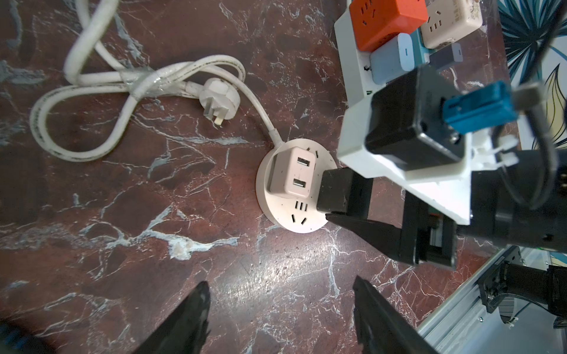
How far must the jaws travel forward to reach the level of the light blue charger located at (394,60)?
22.0 centimetres
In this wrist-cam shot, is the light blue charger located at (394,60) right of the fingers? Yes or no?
Yes
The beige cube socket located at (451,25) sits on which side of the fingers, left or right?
Right
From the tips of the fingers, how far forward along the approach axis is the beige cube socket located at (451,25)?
29.5 centimetres
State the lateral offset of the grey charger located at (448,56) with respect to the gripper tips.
26.7 centimetres to the right
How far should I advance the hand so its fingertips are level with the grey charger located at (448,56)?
30.6 centimetres
